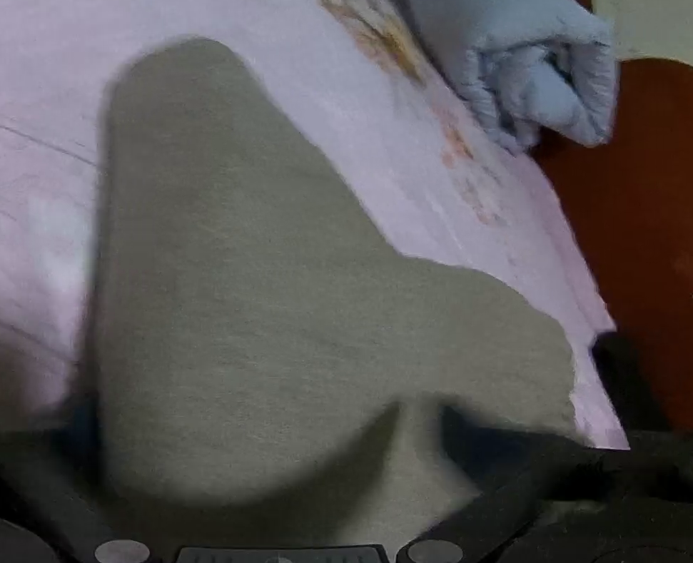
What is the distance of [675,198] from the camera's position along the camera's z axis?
1.080 meters

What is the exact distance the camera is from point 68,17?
0.182 meters

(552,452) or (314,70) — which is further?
(314,70)

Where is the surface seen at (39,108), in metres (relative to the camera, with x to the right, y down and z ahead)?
(-0.100, -0.058, 0.149)

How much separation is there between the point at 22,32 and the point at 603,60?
1.058m

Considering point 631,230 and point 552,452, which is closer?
point 552,452

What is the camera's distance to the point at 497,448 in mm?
112

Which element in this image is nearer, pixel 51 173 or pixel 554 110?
pixel 51 173

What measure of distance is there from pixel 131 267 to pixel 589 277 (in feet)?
3.926

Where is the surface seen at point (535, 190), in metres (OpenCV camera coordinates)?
(0.435, -0.205, 1.157)

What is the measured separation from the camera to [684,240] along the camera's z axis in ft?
3.477

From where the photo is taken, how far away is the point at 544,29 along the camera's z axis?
0.839 m

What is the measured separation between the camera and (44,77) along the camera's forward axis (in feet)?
0.515

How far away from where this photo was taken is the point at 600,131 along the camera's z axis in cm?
110.0

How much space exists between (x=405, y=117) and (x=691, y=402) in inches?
37.59

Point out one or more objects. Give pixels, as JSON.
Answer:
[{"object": "grey pants", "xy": [251, 264]}]

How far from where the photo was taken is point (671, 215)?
3.549ft

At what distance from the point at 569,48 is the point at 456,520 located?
1.094 m
